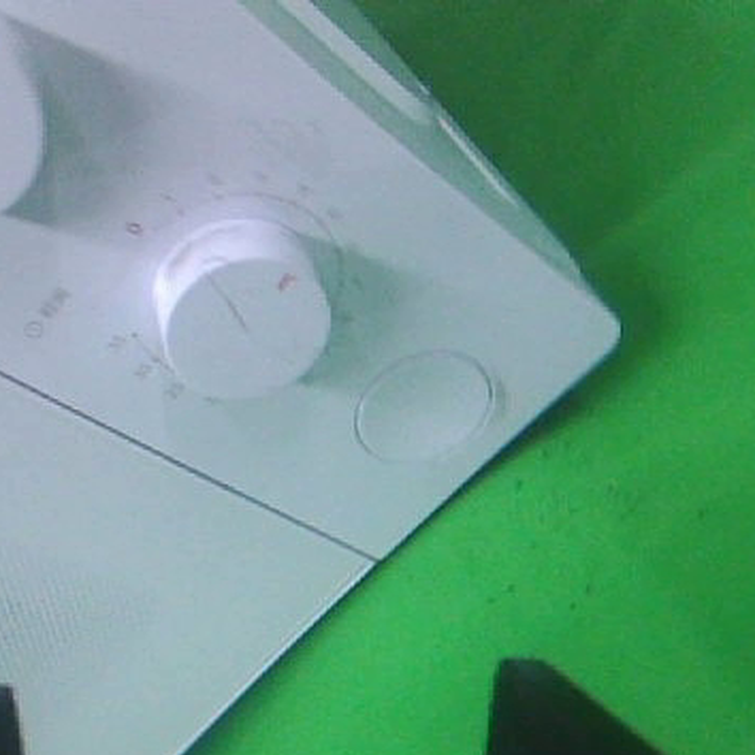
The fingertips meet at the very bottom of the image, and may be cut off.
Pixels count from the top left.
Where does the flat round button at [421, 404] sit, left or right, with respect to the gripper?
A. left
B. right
B.
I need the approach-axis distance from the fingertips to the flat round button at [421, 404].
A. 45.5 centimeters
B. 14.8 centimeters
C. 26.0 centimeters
B.
